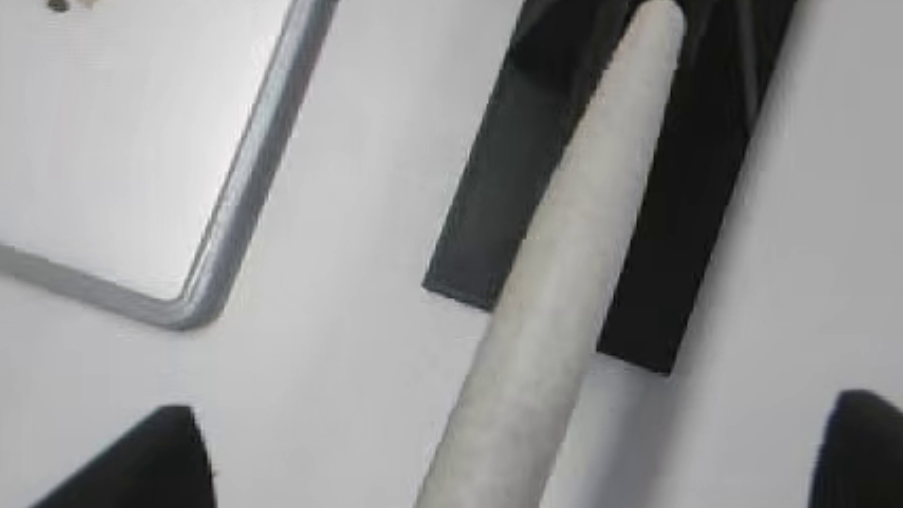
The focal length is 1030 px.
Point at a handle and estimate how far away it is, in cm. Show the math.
Position in the image: (487, 477)
Opposite edges: (483, 342), (580, 381)
Size in pixels = √((580 - 483)² + (381 - 342)²) = 105 px
Actual size ≈ 1.7 cm
Distance = focal length · actual size / size in pixels = 1030 · 1.7 / 105 = 16.7 cm
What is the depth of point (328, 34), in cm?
31.8
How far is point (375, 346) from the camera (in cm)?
30.9
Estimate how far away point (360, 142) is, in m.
0.315
